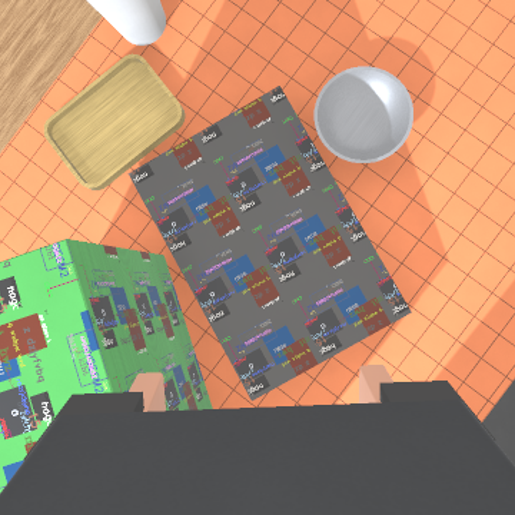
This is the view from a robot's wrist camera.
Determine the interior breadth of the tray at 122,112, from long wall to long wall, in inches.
2.9 inches

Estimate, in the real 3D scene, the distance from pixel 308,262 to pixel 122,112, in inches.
8.9 inches

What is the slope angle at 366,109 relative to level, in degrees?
1°

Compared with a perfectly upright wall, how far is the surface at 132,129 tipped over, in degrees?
90°

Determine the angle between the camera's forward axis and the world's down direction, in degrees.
7°

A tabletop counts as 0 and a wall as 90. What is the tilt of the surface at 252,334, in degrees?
0°

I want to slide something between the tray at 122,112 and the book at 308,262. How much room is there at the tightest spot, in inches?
0.3 inches

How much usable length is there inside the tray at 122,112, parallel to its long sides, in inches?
4.4 inches

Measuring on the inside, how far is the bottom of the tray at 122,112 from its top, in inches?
0.3 inches

